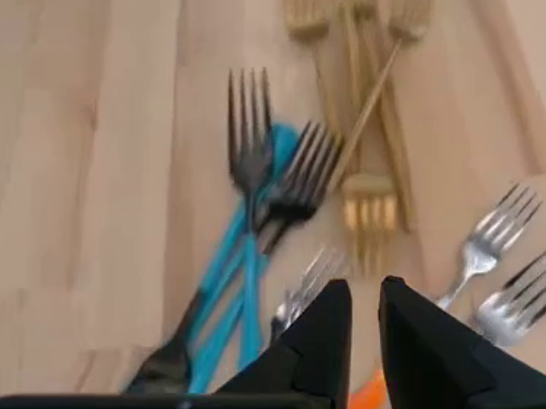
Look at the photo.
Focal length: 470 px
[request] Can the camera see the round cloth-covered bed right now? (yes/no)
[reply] no
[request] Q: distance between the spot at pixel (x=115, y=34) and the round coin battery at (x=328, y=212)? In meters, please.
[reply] round coin battery not visible
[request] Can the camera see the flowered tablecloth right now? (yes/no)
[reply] no
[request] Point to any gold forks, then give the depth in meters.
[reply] (x=351, y=35), 0.314 meters
